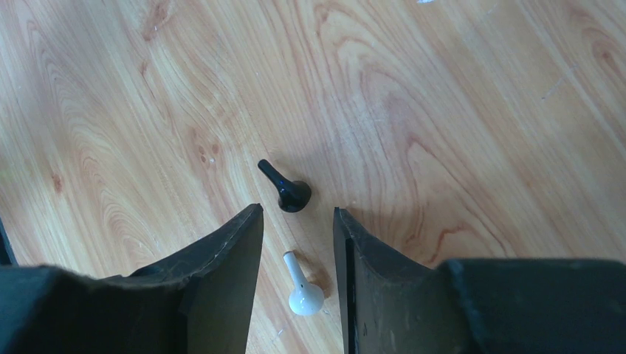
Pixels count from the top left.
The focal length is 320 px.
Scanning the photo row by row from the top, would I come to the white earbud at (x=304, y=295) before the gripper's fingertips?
no
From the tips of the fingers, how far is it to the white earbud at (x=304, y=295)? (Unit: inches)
1.6 inches
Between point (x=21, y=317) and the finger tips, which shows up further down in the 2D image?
point (x=21, y=317)
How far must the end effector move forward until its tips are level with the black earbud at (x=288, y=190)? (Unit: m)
0.012 metres
